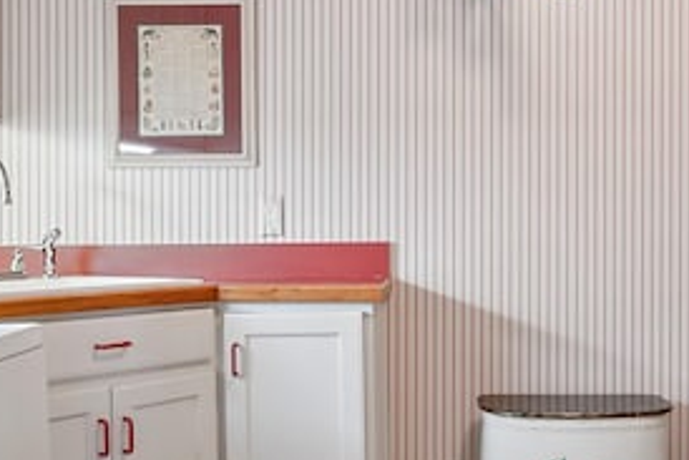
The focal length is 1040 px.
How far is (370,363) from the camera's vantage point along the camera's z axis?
8.81ft

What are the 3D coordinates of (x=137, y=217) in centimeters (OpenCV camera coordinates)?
(-60, -4, 309)

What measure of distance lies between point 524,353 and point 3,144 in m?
1.63

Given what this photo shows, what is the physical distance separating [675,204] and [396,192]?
2.66 feet

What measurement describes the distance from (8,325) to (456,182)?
4.48ft

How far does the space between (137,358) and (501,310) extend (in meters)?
1.05

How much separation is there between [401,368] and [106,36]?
1287 millimetres

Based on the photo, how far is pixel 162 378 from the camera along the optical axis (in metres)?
2.59

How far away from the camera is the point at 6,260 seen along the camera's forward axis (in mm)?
3100

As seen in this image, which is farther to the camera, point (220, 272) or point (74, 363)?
point (220, 272)

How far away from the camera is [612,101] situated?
9.67ft

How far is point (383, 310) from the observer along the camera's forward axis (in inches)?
116

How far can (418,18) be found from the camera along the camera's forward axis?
3.00 meters

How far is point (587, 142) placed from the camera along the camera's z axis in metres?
2.96

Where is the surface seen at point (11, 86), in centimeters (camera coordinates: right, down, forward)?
(-96, -42, 312)

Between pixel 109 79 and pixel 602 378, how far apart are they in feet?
5.49

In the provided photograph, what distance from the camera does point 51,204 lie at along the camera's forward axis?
3.11 m

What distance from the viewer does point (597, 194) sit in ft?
9.70

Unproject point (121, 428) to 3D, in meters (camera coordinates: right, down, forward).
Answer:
(-0.52, 0.47, 2.51)

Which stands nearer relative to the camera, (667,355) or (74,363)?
(74,363)
